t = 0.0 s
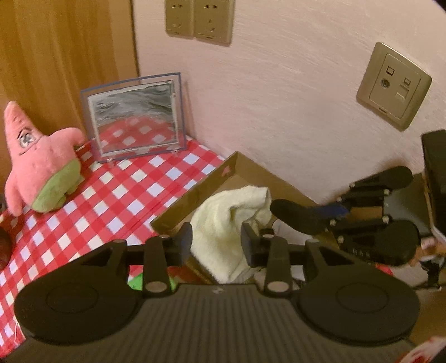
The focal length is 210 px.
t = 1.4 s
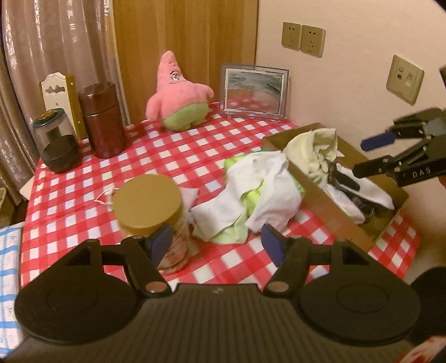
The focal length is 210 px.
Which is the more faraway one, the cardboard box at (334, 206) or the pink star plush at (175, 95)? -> pink star plush
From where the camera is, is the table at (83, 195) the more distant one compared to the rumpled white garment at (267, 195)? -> Yes.
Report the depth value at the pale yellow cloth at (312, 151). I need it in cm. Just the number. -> 44.1
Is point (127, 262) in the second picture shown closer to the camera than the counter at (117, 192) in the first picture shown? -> Yes.
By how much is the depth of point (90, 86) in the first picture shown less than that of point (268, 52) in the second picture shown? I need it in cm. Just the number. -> 24.4
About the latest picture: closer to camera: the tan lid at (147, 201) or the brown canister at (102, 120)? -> tan lid
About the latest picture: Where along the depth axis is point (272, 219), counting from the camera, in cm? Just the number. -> 32.2
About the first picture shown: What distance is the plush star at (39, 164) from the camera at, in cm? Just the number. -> 28.4
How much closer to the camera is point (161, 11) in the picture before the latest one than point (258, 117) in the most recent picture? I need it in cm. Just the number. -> 34.5
